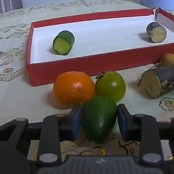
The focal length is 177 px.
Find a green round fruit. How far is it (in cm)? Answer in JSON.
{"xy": [111, 86], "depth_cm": 18.3}
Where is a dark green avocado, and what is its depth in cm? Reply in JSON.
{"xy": [99, 118], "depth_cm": 12.8}
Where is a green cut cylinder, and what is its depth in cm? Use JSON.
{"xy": [63, 42], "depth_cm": 28.2}
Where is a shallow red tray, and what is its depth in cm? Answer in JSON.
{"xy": [82, 66], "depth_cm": 22.8}
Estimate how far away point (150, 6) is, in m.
0.591
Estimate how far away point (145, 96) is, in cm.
20.4
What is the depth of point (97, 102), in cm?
13.9
